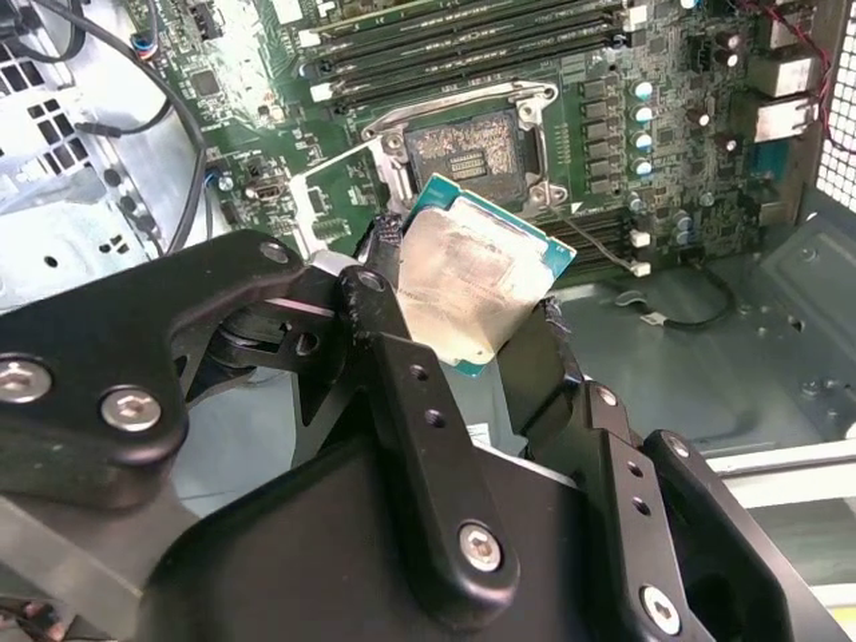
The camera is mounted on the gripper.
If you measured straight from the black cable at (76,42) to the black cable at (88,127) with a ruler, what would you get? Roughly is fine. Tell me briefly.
About 5 centimetres, straight-line.
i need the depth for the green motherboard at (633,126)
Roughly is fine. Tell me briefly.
Around 27 centimetres.
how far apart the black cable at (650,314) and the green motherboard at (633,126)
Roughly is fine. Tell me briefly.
Looks like 10 centimetres.
